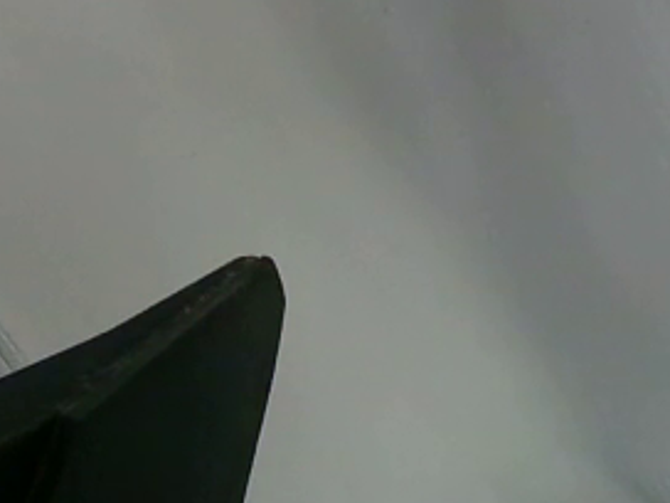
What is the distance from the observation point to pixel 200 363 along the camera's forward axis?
123mm

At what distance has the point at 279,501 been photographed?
359mm

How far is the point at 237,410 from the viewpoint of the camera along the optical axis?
0.449 feet

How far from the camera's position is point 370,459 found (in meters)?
0.335

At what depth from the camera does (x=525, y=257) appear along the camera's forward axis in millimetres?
277

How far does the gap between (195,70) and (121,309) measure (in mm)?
94

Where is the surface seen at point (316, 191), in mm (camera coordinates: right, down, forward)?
(-5, -18, 292)

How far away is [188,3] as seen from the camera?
0.278 m

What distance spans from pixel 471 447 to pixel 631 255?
3.55 inches

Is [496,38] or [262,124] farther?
[262,124]

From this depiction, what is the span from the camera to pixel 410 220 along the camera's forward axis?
0.286m

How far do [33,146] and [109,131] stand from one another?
0.095 feet

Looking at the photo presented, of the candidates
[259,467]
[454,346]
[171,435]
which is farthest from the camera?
[259,467]

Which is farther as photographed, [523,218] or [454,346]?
[454,346]

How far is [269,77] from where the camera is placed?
11.03 inches

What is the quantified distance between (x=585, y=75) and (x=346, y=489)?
17.3 centimetres

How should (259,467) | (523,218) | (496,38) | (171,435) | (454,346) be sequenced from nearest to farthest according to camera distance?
(171,435) → (496,38) → (523,218) → (454,346) → (259,467)

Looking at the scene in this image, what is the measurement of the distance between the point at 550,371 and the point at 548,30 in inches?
4.20

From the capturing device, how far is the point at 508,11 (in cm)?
24.5

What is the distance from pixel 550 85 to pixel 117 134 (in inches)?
5.36

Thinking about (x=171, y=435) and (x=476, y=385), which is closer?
(x=171, y=435)

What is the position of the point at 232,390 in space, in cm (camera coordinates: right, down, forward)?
(-1.3, 1.8, 13.4)

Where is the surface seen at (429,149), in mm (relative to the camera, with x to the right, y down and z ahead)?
(27, -29, 272)
